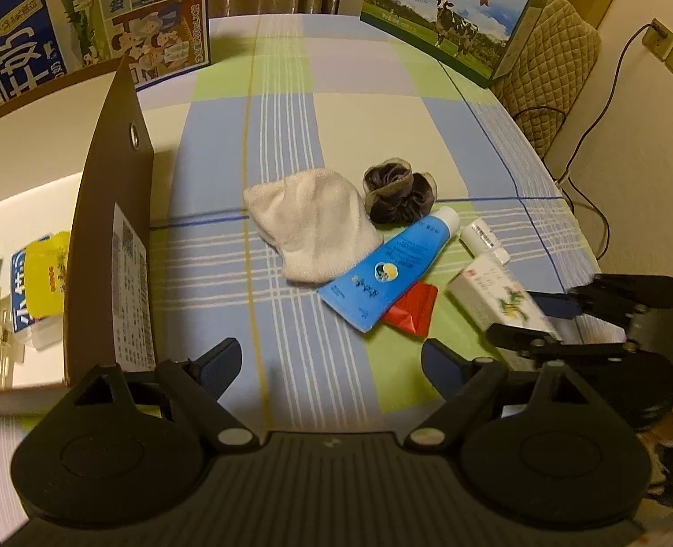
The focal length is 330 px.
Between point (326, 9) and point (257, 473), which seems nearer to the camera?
point (257, 473)

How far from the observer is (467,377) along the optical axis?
0.327ft

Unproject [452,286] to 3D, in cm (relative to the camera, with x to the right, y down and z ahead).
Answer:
(9.0, 1.1, 24.2)

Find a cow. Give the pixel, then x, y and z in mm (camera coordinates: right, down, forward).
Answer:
[445, 23], at (175, -392, 386)

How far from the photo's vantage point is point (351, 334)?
0.235 m

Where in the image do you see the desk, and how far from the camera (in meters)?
(295, 129), 0.319 meters

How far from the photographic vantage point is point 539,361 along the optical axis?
0.568 feet

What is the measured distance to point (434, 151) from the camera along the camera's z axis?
33.7cm

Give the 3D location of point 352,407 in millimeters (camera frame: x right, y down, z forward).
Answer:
(11, 92, 211)

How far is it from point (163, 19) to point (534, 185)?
0.495 metres

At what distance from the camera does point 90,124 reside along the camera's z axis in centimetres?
21.4

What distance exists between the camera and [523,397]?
8.3cm

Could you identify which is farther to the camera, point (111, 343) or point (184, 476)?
point (111, 343)

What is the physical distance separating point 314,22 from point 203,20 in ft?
0.806

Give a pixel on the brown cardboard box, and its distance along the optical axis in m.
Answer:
(116, 230), 0.163 m

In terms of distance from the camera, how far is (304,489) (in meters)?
0.047

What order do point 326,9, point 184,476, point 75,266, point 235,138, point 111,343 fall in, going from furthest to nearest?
point 326,9, point 235,138, point 111,343, point 75,266, point 184,476

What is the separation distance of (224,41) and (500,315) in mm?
514

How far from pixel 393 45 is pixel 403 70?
89 millimetres

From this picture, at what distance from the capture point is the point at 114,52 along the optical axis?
0.824 ft
